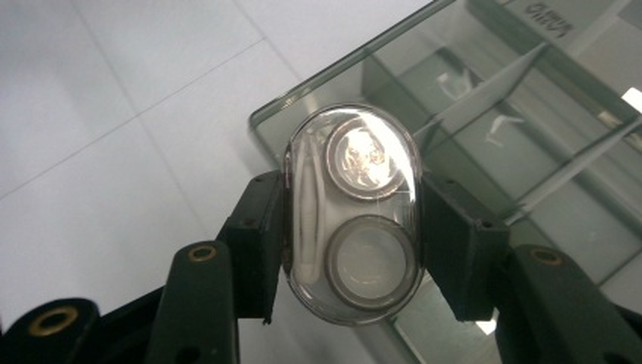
1. Find which of the surface at (617, 108) and the surface at (130, 197) lies farther from the camera.
The surface at (130, 197)
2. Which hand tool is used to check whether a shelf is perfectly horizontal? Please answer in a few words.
A spirit level
3. How far is the surface at (370, 97) to the open compartment box at (530, 129)?
8.6 cm
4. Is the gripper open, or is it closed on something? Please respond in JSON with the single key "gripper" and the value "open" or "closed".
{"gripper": "closed"}
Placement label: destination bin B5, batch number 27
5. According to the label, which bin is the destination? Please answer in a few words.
Bin B5
6. Estimate the distance between the camera and the open compartment box at (530, 129).
17.2 cm
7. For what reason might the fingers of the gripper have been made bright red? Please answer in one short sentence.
The fingers of the gripper are not bright red; they are dark, close to black.
8. How far does the surface at (370, 97) lie from the point of view of this shot?
17.7 cm
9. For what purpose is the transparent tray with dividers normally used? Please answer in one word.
Storage
